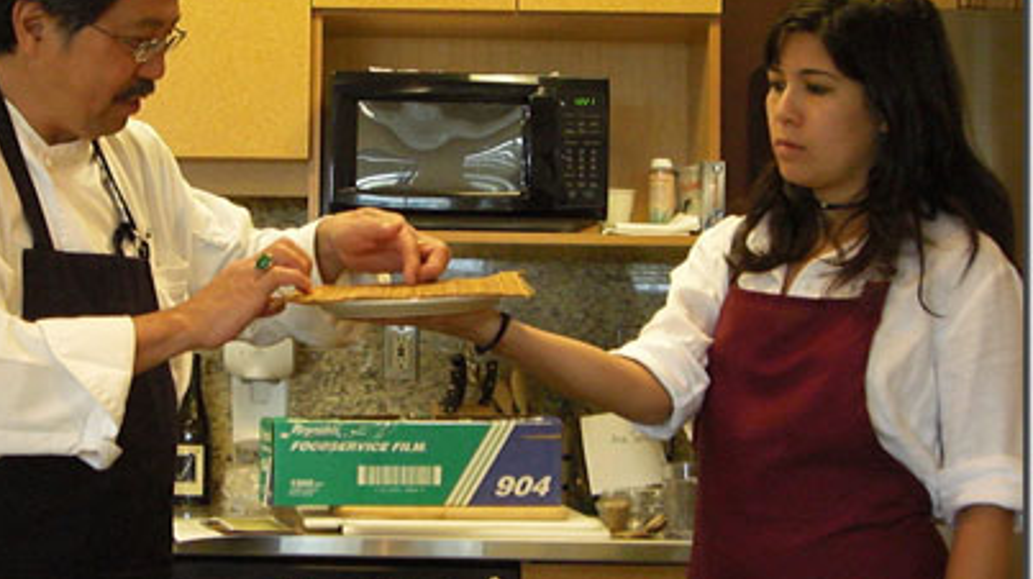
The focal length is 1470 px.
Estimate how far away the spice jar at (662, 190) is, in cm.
330.1
